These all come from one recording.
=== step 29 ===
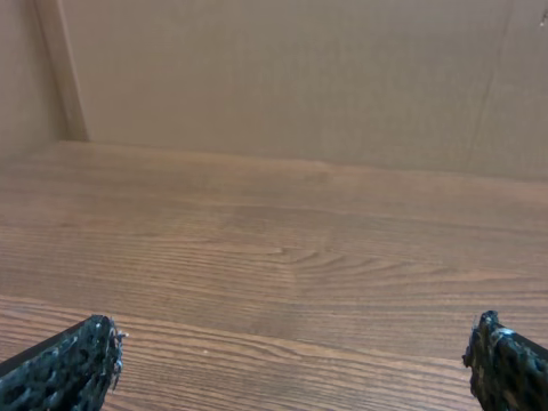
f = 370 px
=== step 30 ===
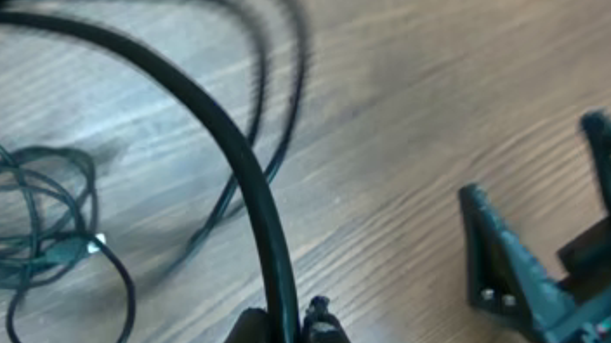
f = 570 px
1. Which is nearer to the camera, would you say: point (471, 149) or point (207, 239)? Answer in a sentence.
Between point (471, 149) and point (207, 239), the one more in the foreground is point (207, 239).
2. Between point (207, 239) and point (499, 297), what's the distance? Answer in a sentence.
Measured in 3D, the distance from point (207, 239) to point (499, 297) is 9.2 inches.
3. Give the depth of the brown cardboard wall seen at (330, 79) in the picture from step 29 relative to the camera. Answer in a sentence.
Looking through the camera, the brown cardboard wall seen at (330, 79) in the picture from step 29 is about 22.1 inches away.
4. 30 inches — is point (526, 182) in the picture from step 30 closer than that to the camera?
yes
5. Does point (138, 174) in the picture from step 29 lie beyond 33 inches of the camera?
no
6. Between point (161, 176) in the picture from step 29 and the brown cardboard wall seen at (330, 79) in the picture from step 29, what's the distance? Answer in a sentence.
The vector from point (161, 176) in the picture from step 29 to the brown cardboard wall seen at (330, 79) in the picture from step 29 has a length of 11.7 inches.
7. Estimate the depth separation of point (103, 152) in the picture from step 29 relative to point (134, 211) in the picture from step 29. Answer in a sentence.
The camera's distance to point (103, 152) in the picture from step 29 is greater than its distance to point (134, 211) in the picture from step 29 by 7.1 inches.
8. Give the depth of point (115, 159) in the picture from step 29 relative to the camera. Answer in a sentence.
In camera coordinates, point (115, 159) in the picture from step 29 has a depth of 25.2 inches.
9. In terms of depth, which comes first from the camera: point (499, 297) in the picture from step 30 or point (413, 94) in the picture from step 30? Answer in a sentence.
Depth-wise, of point (499, 297) in the picture from step 30 and point (413, 94) in the picture from step 30, the nearer is point (499, 297) in the picture from step 30.
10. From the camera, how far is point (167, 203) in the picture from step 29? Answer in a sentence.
Point (167, 203) in the picture from step 29 has a depth from the camera of 19.8 inches.
